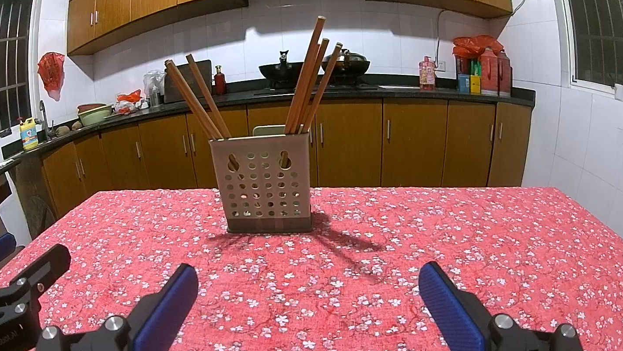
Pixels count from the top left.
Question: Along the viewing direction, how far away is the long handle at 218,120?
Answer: 315 mm

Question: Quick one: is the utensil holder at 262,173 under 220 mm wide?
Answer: yes

